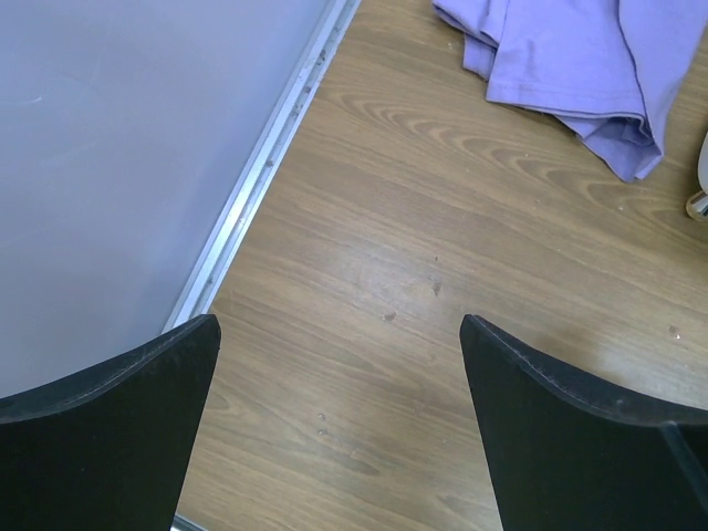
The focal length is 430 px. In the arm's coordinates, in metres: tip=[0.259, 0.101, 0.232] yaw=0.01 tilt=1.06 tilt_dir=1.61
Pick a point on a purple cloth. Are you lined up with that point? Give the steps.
Purple cloth: pixel (603, 65)
Going straight down, the gripper lands at: (362, 341)
Offset right in the image ≈ 0.199 m
Offset up in the image ≈ 0.219 m
Image right, in the arm's axes = (cos(yaw), sin(yaw)) = (cos(0.01), sin(0.01)) = (1.000, 0.010)
Image up, in the arm's axes = (-sin(yaw), cos(yaw)) = (-0.010, 1.000)
Move = offset right · image right + offset up · image up = 0.199 · (1.000, 0.010) + 0.219 · (-0.010, 1.000) = (0.197, 0.221) m
Goal = tip + move = (0.259, 0.101) + (0.197, 0.221) = (0.456, 0.322) m
Length of the move = √(0.197² + 0.221²) = 0.296 m
Lined up (within 0.02 m)? 0.296 ≥ 0.02, so no
